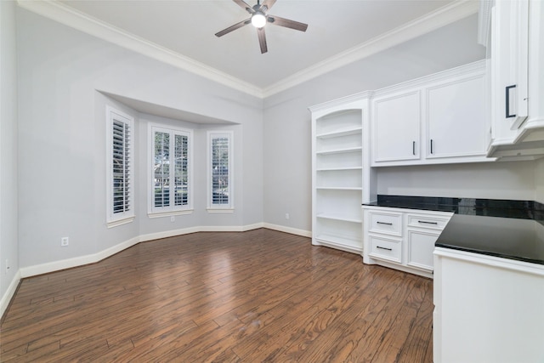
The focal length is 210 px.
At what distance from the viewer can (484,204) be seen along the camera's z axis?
2562 mm

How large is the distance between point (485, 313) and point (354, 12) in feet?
11.6

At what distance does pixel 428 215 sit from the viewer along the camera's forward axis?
100.0 inches

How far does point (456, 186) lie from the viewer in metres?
2.76

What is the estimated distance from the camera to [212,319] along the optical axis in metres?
1.84

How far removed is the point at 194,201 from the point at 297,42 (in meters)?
3.87

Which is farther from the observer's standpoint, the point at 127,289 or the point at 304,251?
the point at 304,251

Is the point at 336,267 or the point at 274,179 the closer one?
the point at 336,267

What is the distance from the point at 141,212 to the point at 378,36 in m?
5.29

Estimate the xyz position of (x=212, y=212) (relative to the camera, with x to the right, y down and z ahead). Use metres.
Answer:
(-1.43, 0.73, 5.00)

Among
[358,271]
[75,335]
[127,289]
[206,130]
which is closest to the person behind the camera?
[75,335]

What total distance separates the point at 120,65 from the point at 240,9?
2.05m

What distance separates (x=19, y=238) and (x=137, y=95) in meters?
2.44

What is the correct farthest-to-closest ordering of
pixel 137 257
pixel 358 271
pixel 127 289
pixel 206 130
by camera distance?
pixel 206 130, pixel 137 257, pixel 358 271, pixel 127 289

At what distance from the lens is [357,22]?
3084mm

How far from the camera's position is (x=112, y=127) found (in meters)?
3.38

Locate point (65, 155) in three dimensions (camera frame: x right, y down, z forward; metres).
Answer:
(-2.79, -0.34, 2.82)

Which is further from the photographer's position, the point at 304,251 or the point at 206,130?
the point at 206,130

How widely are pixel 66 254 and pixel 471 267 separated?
13.9 feet

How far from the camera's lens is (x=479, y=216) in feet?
6.40

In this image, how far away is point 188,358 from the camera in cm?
144

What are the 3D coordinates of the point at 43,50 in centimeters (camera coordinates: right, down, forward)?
(-294, -168, 269)

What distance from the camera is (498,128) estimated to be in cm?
114
